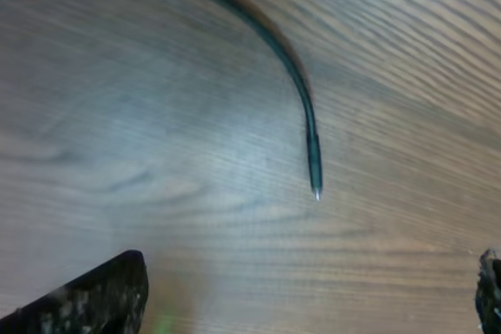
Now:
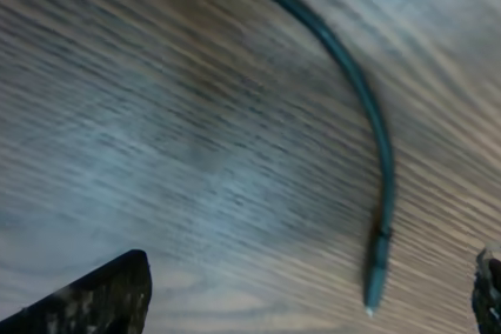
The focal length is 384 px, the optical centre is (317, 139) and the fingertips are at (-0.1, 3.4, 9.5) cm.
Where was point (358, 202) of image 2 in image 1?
[294, 121]
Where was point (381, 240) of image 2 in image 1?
[311, 143]
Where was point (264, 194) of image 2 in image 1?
[228, 122]
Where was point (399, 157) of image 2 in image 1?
[313, 86]
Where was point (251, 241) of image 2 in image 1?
[227, 156]
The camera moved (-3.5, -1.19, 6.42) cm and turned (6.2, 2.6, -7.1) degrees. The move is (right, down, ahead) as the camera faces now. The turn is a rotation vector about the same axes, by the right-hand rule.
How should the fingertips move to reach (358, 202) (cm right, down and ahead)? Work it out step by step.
Match in image 1: (294, 121)
Lens distortion: small
Corrected for the turn = (294, 121) rotated by (-6.2, -2.6, 7.1) degrees = (276, 159)
Parallax in x = 276 - 358 = -82 px
Pixels from centre = 276 - 317 = -41 px
Depth = (focal length * move right - pixels from centre * move ahead) / parallax = (384 * (-3.5) - (-41) * 6.42) / (-82) = (-1344 - (-263.22)) / (-82) = -1080.78 / (-82) = 13.2 cm
Right of the camera = (x - centre x) * depth / focal length = (358 - 317) * 13.2 / 384 = 1.4 cm
Down from the camera = (y - centre y) * depth / focal length = (202 - 139) * 13.2 / 384 = 2.2 cm
Offset = (right, down, depth) - fingertips = (1.4, 2.2, 13.2) - (-0.1, 3.4, 9.5) = (1.5, -1.2, 3.7) cm
Between the fingers? no
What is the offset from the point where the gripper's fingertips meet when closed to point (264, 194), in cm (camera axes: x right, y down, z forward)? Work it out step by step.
Match in image 1: (228, 122)
Lens distortion: small
Corrected for the turn = (228, 122) rotated by (-6.2, -2.6, 7.1) degrees = (210, 151)
Parallax in x = 210 - 264 = -54 px
Pixels from centre = 210 - 317 = -107 px
Depth = (focal length * move right - pixels from centre * move ahead) / parallax = (384 * (-3.5) - (-107) * 6.42) / (-54) = (-1344 - (-686.94)) / (-54) = -657.06 / (-54) = 12.2 cm
Right of the camera = (x - centre x) * depth / focal length = (264 - 317) * 12.2 / 384 = -1.7 cm
Down from the camera = (y - centre y) * depth / focal length = (194 - 139) * 12.2 / 384 = 1.7 cm
Offset = (right, down, depth) - fingertips = (-1.7, 1.7, 12.2) - (-0.1, 3.4, 9.5) = (-1.6, -1.7, 2.7) cm
Between the fingers? no
